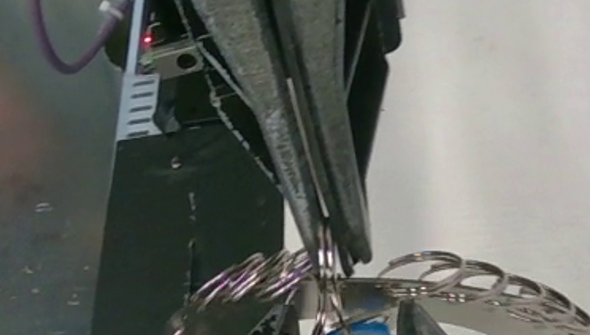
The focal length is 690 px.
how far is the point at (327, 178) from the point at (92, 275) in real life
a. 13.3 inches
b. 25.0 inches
a.
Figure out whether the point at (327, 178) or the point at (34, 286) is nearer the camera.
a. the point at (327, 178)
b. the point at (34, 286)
a.
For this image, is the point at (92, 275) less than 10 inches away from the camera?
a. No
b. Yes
a.
